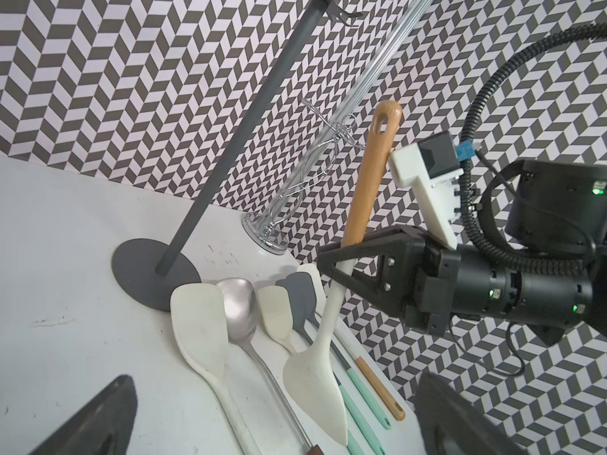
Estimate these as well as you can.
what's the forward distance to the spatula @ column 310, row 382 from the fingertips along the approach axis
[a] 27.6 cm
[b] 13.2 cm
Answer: [b] 13.2 cm
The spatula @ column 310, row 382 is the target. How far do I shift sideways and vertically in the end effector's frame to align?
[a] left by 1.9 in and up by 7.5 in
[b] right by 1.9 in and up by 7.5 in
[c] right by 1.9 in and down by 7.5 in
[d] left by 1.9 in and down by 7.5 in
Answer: [c] right by 1.9 in and down by 7.5 in
